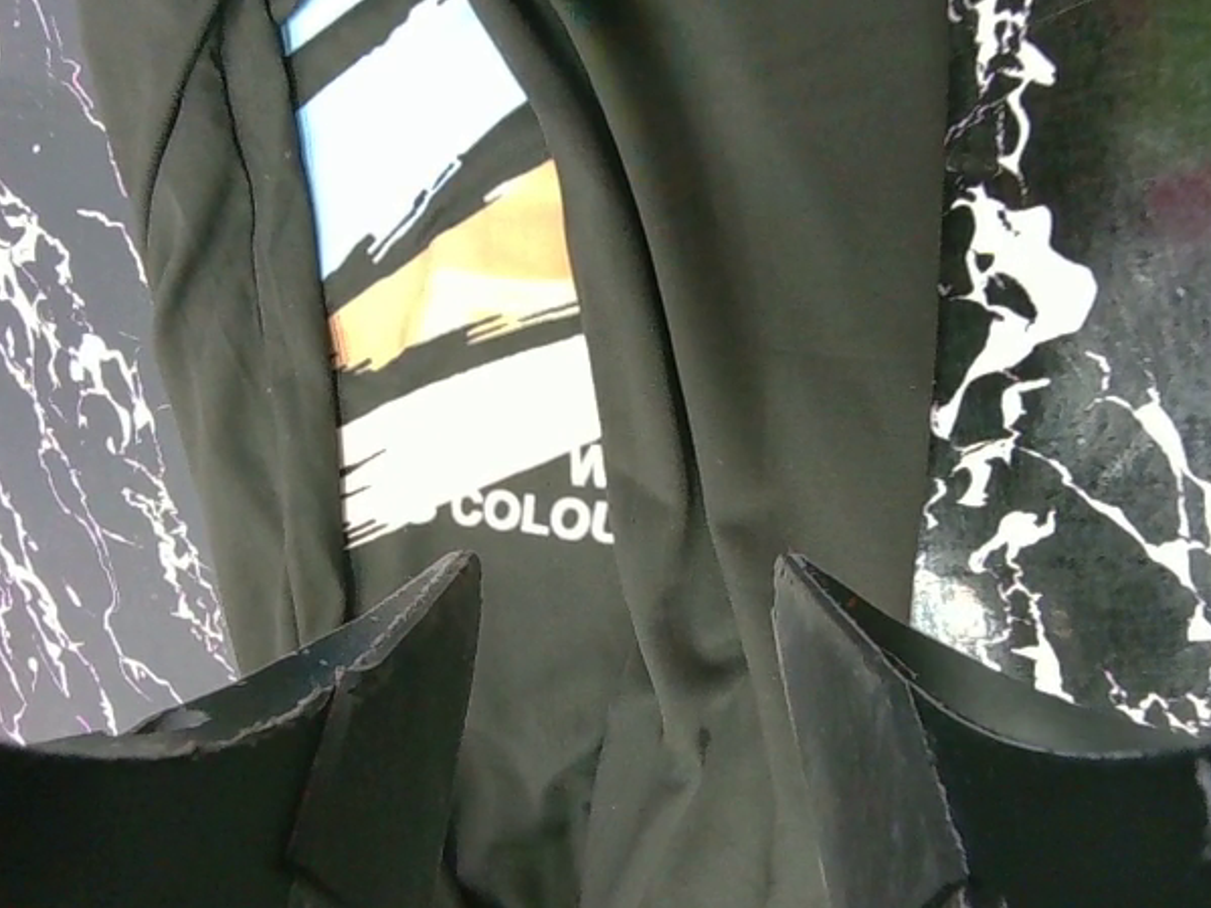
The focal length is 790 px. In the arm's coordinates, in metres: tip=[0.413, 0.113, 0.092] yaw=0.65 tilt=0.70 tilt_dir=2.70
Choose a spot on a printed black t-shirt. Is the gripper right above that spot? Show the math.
Printed black t-shirt: at (463, 369)
Where the gripper would land: (729, 470)
Offset right in the picture ≈ -0.082 m
Offset up in the picture ≈ 0.026 m
Picture right, in the arm's axes = (cos(yaw), sin(yaw)) = (cos(0.65), sin(0.65)) = (0.796, 0.605)
Picture up, in the arm's axes = (-sin(yaw), cos(yaw)) = (-0.605, 0.796)
Move = offset right * picture right + offset up * picture up = -0.082 * (0.796, 0.605) + 0.026 * (-0.605, 0.796) = (-0.081, -0.029) m
Target = tip + move = (0.413, 0.113) + (-0.081, -0.029) = (0.332, 0.084) m
Distance to move = sqrt((-0.081)^2 + (-0.029)^2) = 0.086 m
Lined up (within 0.02 m)? 0.086 >= 0.02, so no
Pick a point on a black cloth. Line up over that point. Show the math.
Black cloth: at (740, 126)
Where the gripper would land: (729, 470)
Offset right in the picture ≈ 0.002 m
Offset up in the picture ≈ 0.089 m
Picture right, in the arm's axes = (cos(yaw), sin(yaw)) = (cos(0.65), sin(0.65)) = (0.796, 0.605)
Picture up, in the arm's axes = (-sin(yaw), cos(yaw)) = (-0.605, 0.796)
Move = offset right * picture right + offset up * picture up = 0.002 * (0.796, 0.605) + 0.089 * (-0.605, 0.796) = (-0.052, 0.072) m
Target = tip + move = (0.413, 0.113) + (-0.052, 0.072) = (0.361, 0.185) m
Distance to move = sqrt((-0.052)^2 + 0.072^2) = 0.089 m
Lined up to begin with (within 0.02 m)? 0.089 >= 0.02, so no
